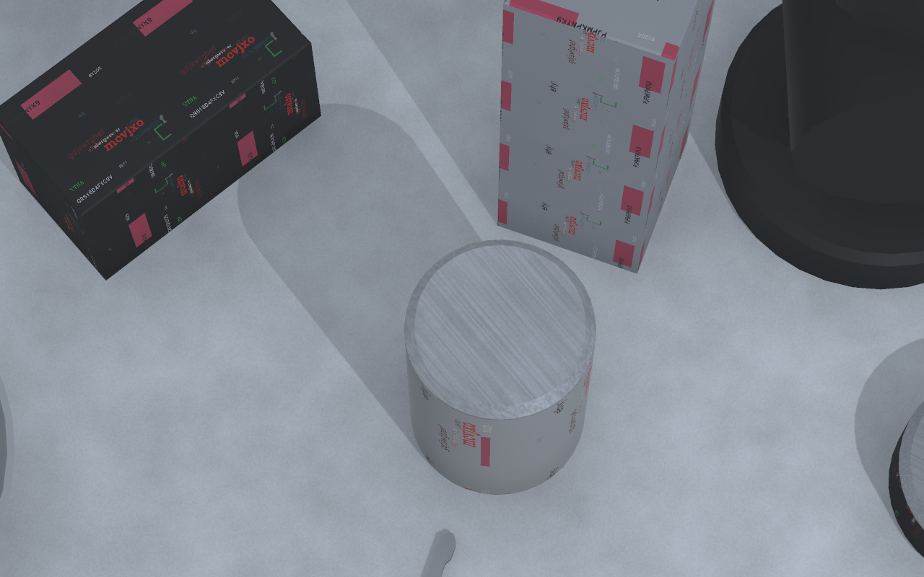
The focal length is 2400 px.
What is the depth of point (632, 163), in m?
0.943
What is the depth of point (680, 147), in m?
1.038
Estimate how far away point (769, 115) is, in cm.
103.4
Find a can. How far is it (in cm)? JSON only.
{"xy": [499, 365], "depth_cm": 91.4}
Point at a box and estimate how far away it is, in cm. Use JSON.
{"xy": [595, 118], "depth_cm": 91.8}
